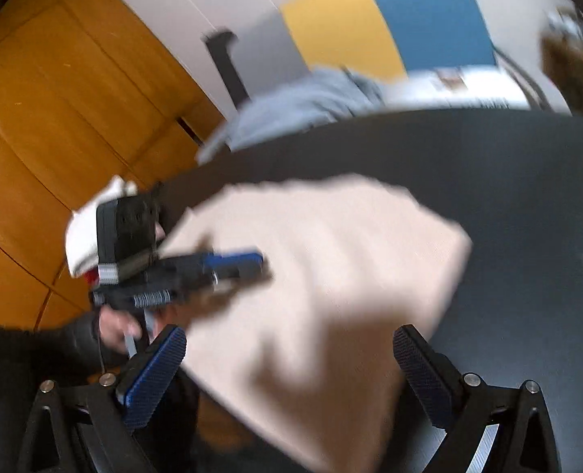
Give the depth of pixel (131, 160) relative to the camera.
=> 109.2 cm
Which has the lower depth value, pixel (301, 345) or pixel (98, 174)?
=> Pixel (301, 345)
Which is the more faraway one, pixel (466, 348) or pixel (141, 97)?
=> Pixel (141, 97)
30 cm — is pixel (283, 145) closer than that to the camera? Yes or no?
=> No
Determine whether pixel (316, 349) is located at a distance greater than 10 cm from the camera. Yes or no?
=> Yes
I need the actual distance from pixel (131, 160) to pixel (283, 145), not the on-screen one.
=> 103.1 cm
